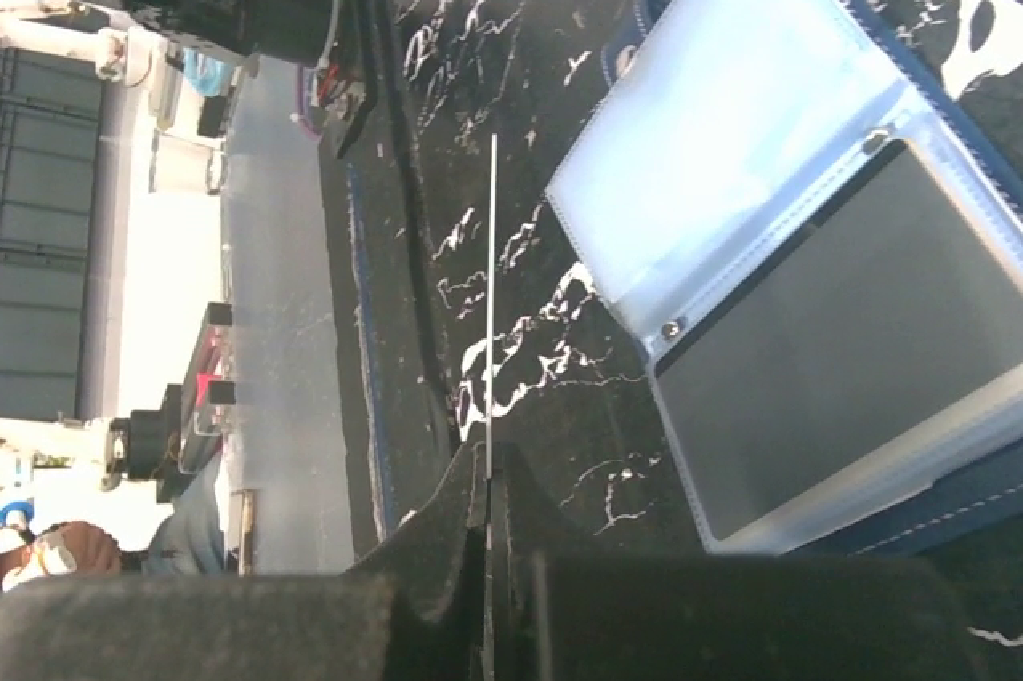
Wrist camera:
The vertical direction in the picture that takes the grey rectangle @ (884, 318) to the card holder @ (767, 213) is up.
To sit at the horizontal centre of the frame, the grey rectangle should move left.
